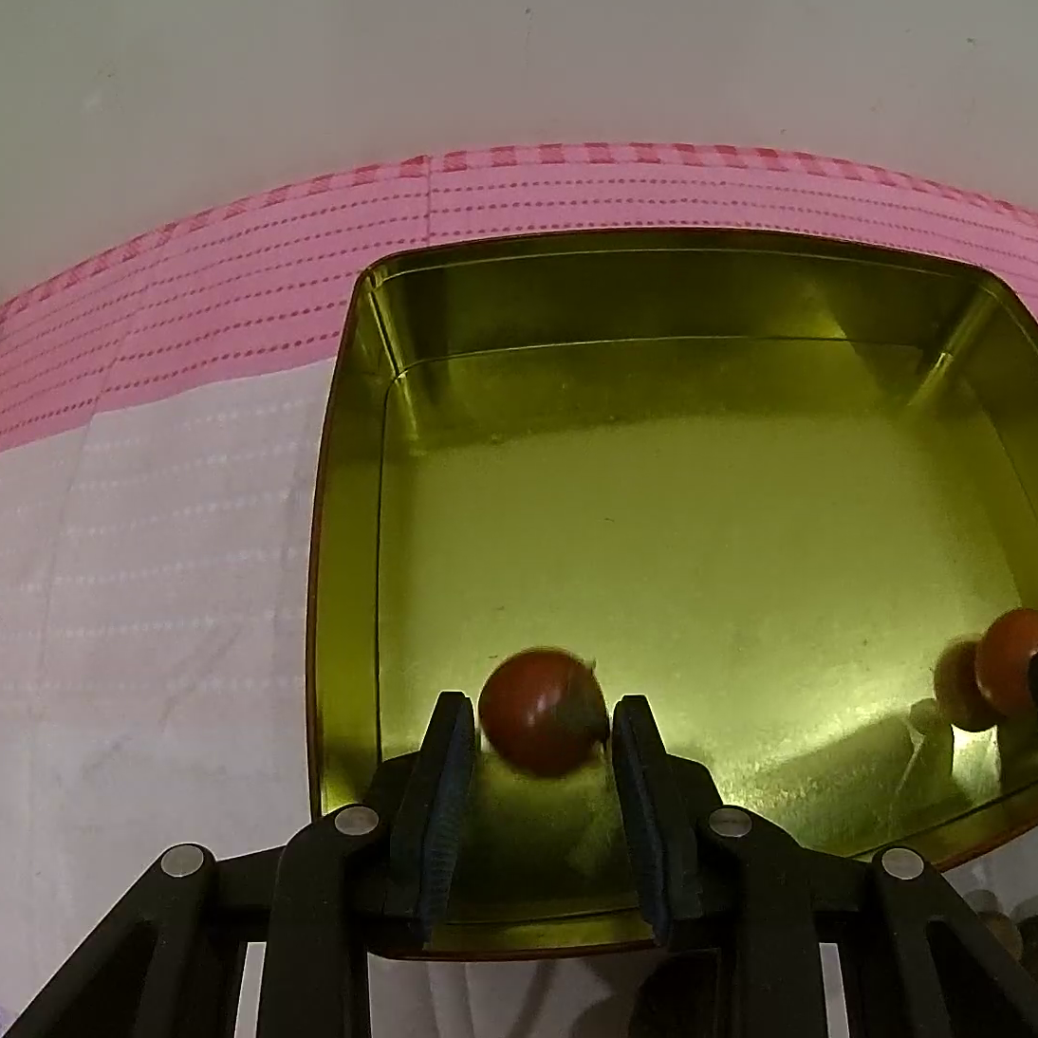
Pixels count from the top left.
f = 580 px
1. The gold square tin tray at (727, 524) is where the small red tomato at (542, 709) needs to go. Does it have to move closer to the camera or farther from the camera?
farther
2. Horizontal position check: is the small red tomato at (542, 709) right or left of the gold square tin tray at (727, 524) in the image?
left
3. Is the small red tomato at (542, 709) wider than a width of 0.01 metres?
yes
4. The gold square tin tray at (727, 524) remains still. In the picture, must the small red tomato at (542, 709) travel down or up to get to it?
up
